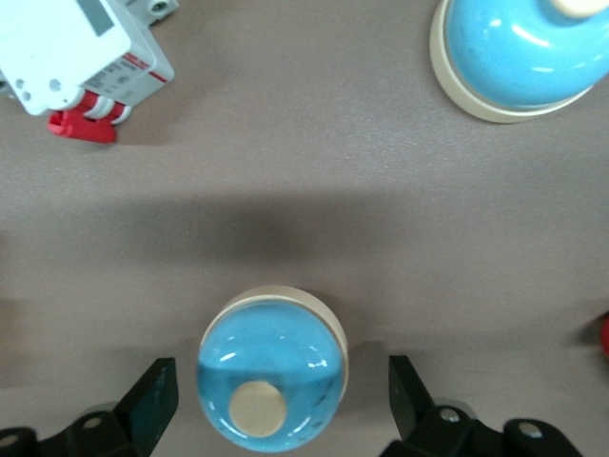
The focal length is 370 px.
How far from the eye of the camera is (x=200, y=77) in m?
0.15

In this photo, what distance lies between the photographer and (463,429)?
3.87 inches

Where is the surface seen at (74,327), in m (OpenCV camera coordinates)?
(-0.108, 0.046, 0.169)

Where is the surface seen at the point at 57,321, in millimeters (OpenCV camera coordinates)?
(-116, 42, 170)

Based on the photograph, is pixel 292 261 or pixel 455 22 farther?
pixel 292 261

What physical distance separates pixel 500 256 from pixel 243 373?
0.11 m

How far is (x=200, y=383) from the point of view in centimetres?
13.9

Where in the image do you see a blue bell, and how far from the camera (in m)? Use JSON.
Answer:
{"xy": [271, 370], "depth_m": 0.131}

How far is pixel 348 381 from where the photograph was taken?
0.540 feet

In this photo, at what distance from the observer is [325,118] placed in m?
0.15

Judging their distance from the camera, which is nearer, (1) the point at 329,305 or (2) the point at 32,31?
(2) the point at 32,31

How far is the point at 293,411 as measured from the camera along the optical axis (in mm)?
132

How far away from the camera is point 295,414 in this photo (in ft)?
0.43

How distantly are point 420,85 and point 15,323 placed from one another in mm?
210

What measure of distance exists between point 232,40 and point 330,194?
0.07 meters

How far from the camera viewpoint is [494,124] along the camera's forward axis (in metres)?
0.15

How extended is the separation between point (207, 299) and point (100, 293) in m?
0.05

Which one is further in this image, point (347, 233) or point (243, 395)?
point (347, 233)
